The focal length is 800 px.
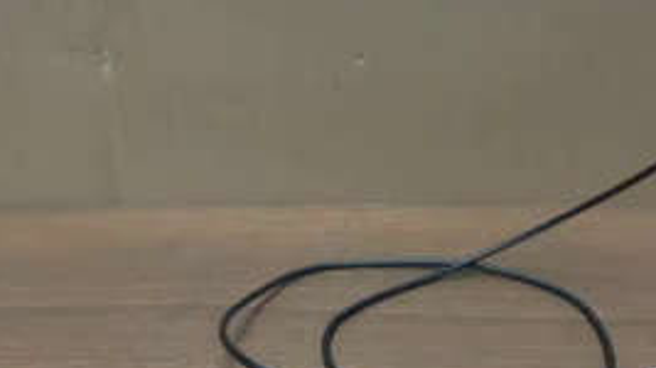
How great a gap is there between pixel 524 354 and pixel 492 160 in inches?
8.44

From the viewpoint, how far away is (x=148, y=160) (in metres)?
0.627

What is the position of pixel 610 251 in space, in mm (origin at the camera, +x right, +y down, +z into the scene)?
(193, 47, 563)

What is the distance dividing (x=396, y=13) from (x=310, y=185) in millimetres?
146

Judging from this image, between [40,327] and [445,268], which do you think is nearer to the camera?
[40,327]

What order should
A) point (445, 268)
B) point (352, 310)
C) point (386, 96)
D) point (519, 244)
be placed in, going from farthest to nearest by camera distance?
point (386, 96)
point (519, 244)
point (445, 268)
point (352, 310)

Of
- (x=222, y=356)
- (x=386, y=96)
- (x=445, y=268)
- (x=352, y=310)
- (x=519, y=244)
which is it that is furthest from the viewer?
(x=386, y=96)

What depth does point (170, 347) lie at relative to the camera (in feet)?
1.473

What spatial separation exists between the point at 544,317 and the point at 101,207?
35.3cm

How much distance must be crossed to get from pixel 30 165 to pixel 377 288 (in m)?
0.306

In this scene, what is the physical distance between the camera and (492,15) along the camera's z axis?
0.588 m

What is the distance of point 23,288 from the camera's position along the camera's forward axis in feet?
1.685

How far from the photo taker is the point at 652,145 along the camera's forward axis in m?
0.622

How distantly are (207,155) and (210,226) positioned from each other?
0.200ft

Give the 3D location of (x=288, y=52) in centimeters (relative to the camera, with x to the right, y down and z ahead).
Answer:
(-3.0, -9.7, 59.7)

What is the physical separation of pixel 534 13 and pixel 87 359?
38.7cm

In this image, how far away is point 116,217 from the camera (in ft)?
2.032

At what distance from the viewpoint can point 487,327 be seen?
471 millimetres

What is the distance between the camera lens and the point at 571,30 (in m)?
0.592

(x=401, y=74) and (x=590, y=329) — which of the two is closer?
(x=590, y=329)

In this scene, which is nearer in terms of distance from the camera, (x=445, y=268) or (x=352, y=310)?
(x=352, y=310)

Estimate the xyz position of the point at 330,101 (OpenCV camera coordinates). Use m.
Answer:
(0.001, -0.061, 0.610)

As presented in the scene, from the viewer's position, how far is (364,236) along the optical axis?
0.584 metres
